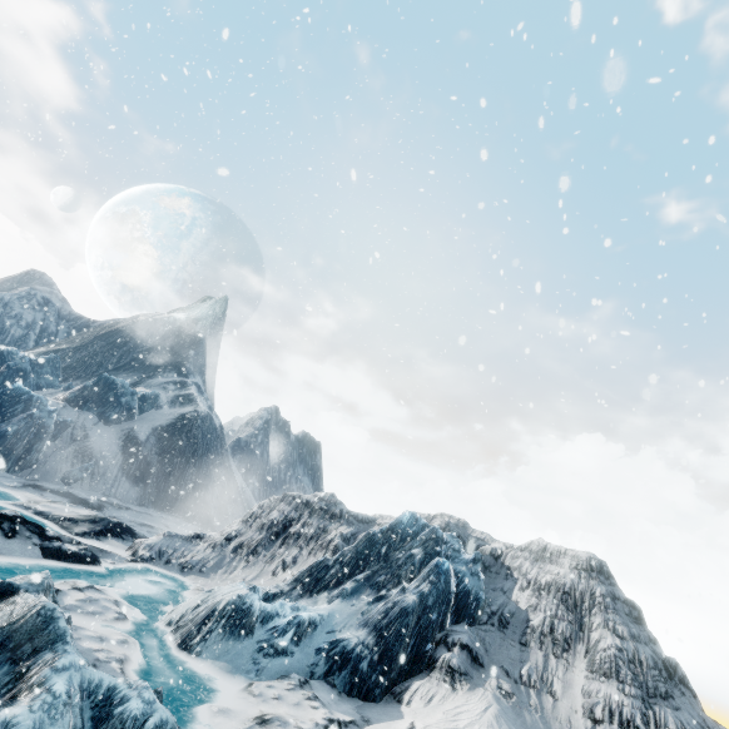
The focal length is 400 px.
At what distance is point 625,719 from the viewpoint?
32.6 feet

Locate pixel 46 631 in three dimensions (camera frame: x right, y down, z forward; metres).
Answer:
(-4.78, 4.03, 6.21)

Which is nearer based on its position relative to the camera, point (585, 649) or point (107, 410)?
point (585, 649)

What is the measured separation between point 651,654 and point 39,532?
19.5 meters

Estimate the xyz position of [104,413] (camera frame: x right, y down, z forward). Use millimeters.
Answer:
(-24771, 4710, 38607)

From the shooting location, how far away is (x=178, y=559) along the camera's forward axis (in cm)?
1792

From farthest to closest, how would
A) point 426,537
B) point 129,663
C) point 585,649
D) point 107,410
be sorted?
point 107,410 → point 426,537 → point 585,649 → point 129,663

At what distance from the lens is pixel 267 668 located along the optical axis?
9937 mm

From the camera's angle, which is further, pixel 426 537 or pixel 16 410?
pixel 16 410

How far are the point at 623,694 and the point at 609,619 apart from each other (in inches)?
88.8

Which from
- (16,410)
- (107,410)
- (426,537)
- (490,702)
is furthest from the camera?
(107,410)

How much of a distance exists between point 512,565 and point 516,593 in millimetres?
1628

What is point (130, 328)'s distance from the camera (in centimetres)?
5817

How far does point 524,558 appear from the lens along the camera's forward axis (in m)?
16.1

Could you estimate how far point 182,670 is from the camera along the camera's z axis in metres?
9.30

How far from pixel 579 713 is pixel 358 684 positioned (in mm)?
5653

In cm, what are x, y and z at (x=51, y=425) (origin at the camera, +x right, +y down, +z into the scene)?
(-2488, 483, 3231)

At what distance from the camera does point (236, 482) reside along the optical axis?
4667 cm

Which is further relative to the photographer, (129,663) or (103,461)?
(103,461)

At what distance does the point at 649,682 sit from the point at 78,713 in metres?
13.2

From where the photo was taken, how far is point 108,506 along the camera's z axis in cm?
2775

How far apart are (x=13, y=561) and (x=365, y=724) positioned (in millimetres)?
10931

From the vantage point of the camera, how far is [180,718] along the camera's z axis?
761 centimetres
